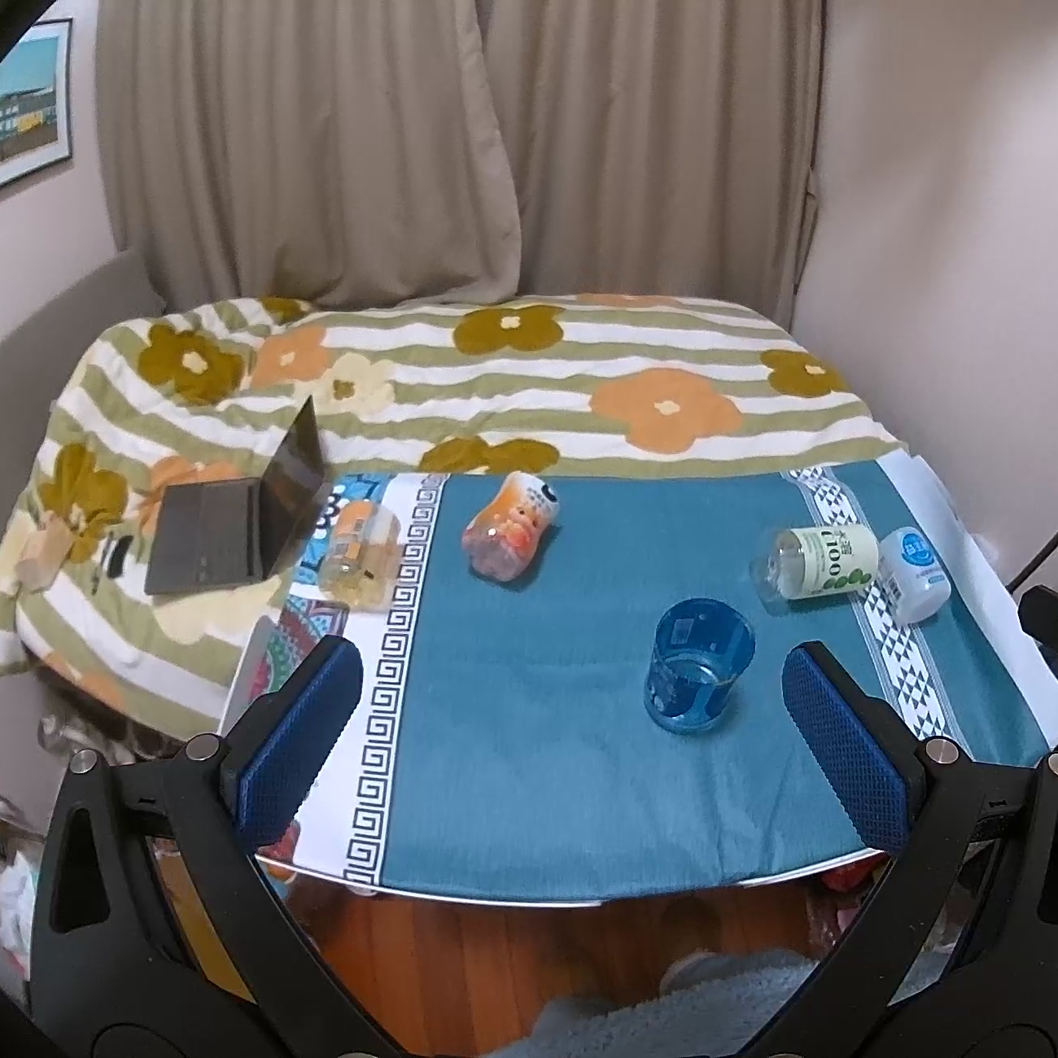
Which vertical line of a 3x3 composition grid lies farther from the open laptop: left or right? right
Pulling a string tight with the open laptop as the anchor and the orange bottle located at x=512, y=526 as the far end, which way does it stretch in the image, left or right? right
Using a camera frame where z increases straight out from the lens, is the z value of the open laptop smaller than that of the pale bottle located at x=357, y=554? no
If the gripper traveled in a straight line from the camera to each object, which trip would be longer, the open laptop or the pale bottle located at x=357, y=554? the open laptop
